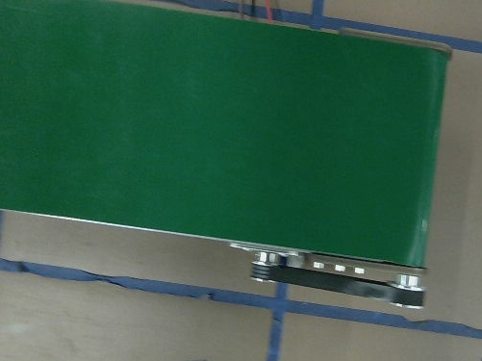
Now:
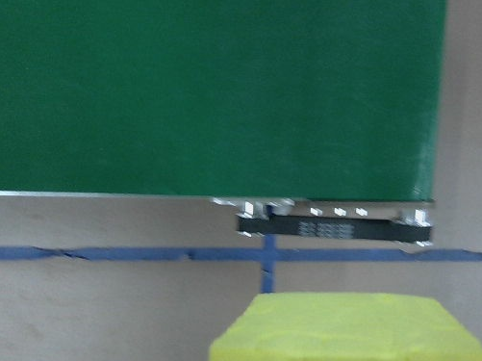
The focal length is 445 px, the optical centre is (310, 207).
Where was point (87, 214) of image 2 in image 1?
[132, 248]
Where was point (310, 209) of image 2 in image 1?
[314, 262]
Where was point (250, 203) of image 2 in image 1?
[264, 253]
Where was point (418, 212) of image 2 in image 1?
[411, 277]
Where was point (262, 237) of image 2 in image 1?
[274, 286]
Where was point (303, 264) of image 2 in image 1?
[310, 317]
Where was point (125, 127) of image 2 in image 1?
[171, 176]
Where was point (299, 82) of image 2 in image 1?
[314, 153]
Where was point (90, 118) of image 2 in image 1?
[146, 167]
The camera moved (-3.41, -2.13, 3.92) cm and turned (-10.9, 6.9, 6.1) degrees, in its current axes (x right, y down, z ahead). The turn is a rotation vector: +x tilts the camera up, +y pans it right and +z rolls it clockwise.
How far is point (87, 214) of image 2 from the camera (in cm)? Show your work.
Match in image 1: (132, 248)
Lens distortion: small
Without the rotation = (132, 248) rotated by (10.9, -6.9, -6.1) degrees = (68, 186)
Disparity in y = 186 - 214 = -28 px
Pixels from centre = 186 - 207 = -21 px
Depth = (focal length · move down - pixels from centre · move ahead) / disparity = (445 · (-2.13) - (-21) · 3.92) / (-28) = (-947.85 - (-82.32)) / (-28) = -865.53 / (-28) = 30.9 cm
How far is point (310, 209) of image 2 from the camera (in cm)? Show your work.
Match in image 1: (314, 262)
Lens distortion: small
Without the rotation = (314, 262) rotated by (10.9, -6.9, -6.1) degrees = (262, 179)
Disparity in x = 262 - 310 = -48 px
Pixels from centre = 262 - 310 = -48 px
Depth = (focal length · move right - pixels from centre · move ahead) / disparity = (445 · (-3.41) - (-48) · 3.92) / (-48) = (-1517.45 - (-188.16)) / (-48) = -1329.29 / (-48) = 27.7 cm
